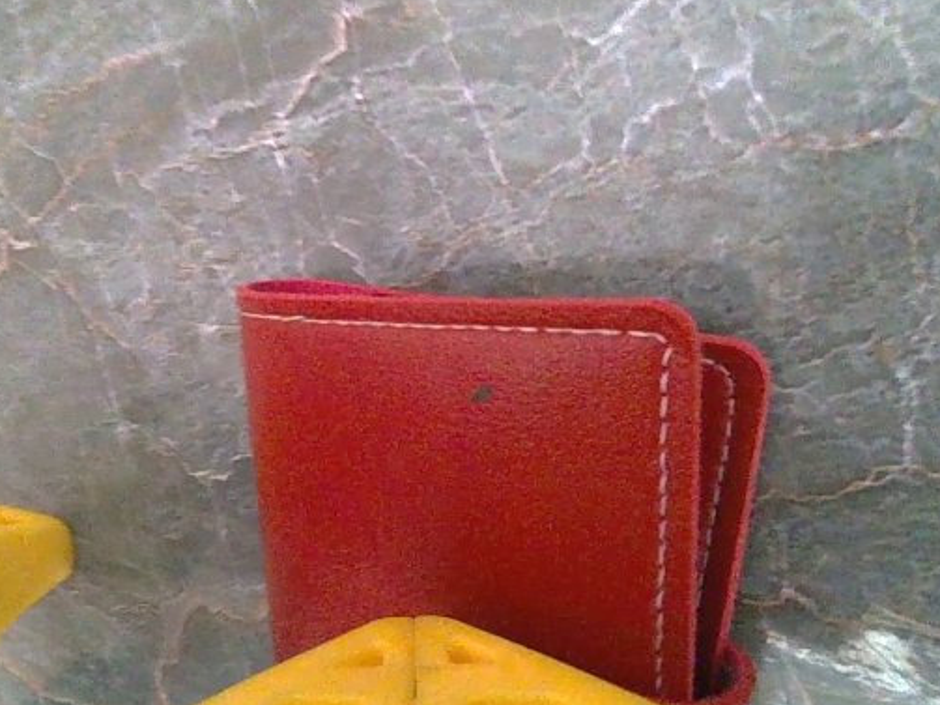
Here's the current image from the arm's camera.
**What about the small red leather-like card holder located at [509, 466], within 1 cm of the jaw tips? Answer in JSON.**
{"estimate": false}

